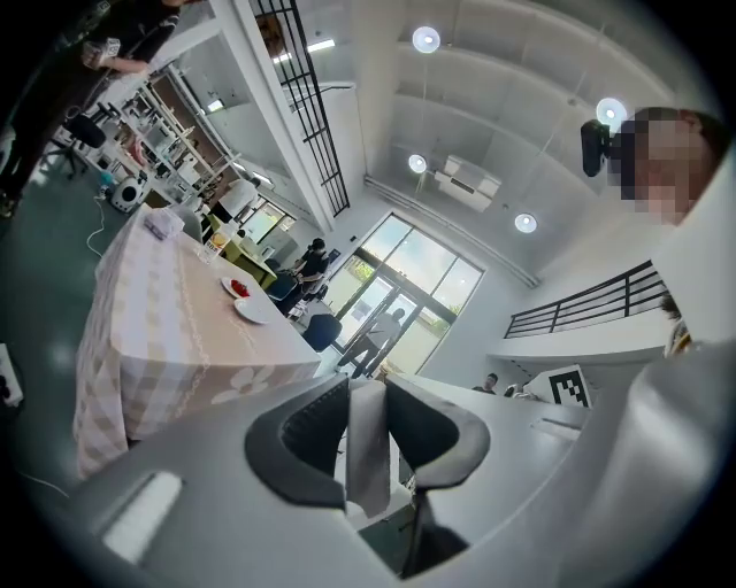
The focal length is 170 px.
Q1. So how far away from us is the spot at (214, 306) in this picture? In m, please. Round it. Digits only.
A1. 0.4

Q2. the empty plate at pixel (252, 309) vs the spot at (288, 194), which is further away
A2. spot at (288, 194)

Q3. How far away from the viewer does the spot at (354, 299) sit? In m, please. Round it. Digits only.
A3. 4.7

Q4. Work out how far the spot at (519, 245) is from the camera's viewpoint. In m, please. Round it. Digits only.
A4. 4.1

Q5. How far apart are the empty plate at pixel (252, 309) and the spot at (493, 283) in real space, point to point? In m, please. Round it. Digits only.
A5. 5.5

